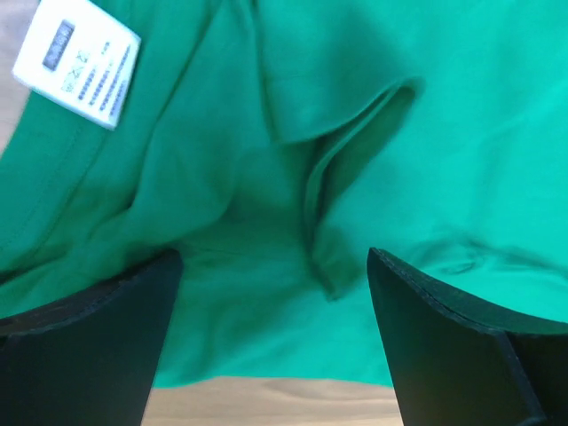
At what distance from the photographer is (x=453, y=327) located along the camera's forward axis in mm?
74

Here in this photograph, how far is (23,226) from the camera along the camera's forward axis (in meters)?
0.128

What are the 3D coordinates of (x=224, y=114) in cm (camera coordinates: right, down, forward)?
(-2.4, -4.0, 13.6)

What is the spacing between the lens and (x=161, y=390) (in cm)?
17.7

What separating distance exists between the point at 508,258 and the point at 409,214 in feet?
0.296

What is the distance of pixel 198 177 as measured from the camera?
0.141 meters

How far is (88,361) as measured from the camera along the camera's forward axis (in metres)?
0.081

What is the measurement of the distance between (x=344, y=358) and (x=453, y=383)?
0.139 metres

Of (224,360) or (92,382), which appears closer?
(92,382)

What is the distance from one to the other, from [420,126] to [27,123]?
161 mm

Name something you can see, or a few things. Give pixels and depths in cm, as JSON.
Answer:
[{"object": "white label", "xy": [78, 62], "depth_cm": 10.7}, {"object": "green t-shirt", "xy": [426, 133], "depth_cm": 16.9}]

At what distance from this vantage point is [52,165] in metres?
0.124

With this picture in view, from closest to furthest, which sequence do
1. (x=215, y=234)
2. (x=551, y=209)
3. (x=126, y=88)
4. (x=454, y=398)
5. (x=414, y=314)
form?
(x=454, y=398)
(x=414, y=314)
(x=126, y=88)
(x=215, y=234)
(x=551, y=209)

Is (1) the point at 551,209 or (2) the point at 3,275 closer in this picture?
(2) the point at 3,275

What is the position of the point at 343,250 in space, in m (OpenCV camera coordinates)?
(0.028, 0.016, 0.170)

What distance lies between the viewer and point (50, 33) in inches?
3.94

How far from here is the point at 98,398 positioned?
85mm
